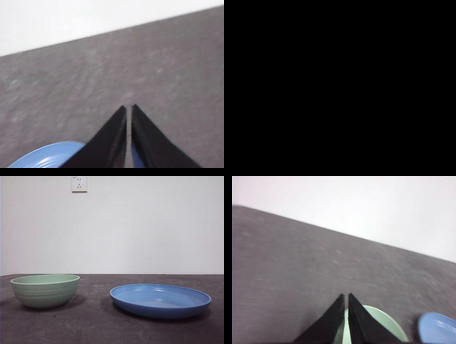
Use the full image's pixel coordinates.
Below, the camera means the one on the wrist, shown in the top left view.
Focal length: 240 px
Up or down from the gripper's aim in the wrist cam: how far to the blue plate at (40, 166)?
You need 0.22 m down.
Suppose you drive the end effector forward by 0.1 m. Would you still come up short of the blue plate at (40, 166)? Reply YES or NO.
YES
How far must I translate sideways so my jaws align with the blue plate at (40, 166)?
Something like 0.14 m to the left.
